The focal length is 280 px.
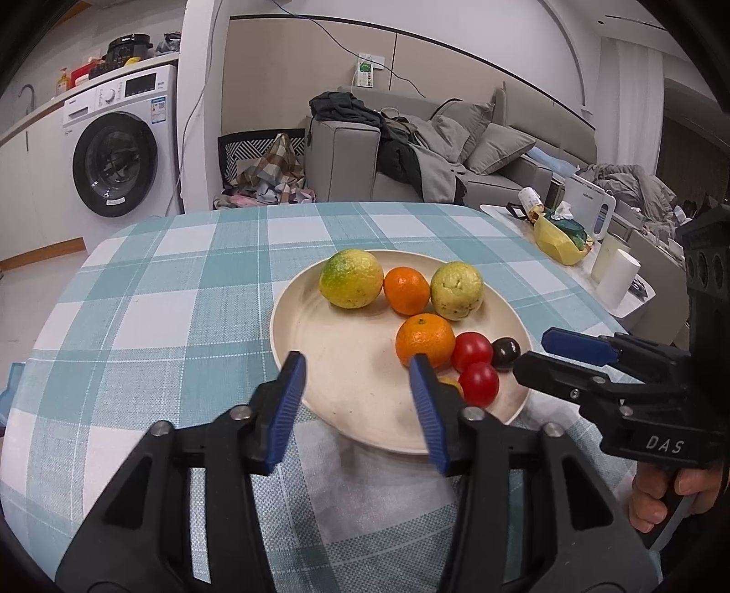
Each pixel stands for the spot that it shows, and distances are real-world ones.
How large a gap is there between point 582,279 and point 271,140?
1.95 metres

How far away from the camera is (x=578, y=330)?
11.57 inches

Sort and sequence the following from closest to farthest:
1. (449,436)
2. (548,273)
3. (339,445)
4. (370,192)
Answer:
(449,436)
(339,445)
(548,273)
(370,192)

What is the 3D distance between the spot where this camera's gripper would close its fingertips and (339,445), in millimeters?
89

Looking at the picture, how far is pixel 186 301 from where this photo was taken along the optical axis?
0.887ft

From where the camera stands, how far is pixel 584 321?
0.31m

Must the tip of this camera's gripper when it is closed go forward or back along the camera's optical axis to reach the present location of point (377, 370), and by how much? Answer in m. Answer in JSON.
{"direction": "forward", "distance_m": 0.101}

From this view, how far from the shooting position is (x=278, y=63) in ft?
4.54

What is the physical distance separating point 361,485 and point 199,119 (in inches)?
57.52

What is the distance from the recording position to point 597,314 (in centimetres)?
33.0

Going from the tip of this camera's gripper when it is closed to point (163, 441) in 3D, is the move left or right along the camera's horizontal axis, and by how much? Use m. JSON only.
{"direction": "left", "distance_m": 0.056}

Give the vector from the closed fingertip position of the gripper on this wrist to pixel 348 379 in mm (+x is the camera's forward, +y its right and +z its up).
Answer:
(92, -7, -41)

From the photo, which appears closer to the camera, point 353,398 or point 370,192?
point 353,398

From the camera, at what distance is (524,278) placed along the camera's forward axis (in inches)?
15.35

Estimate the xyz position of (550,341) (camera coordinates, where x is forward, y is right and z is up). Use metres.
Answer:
(0.194, 0.164, -0.047)

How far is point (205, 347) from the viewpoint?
226mm

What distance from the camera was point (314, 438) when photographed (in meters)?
0.18

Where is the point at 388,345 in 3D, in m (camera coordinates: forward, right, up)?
(0.254, 0.029, -0.055)

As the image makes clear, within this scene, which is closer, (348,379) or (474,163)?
(348,379)

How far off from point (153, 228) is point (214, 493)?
20.08 inches

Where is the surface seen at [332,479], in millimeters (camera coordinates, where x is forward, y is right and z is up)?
(153, -16, -127)

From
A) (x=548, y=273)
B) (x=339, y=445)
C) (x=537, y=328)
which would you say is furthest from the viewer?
(x=548, y=273)

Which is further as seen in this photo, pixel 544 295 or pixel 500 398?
pixel 544 295

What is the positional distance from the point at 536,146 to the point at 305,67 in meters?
2.23

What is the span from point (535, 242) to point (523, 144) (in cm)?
125.5

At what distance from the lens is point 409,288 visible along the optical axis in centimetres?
26.4

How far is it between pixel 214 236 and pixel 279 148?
1.65 metres
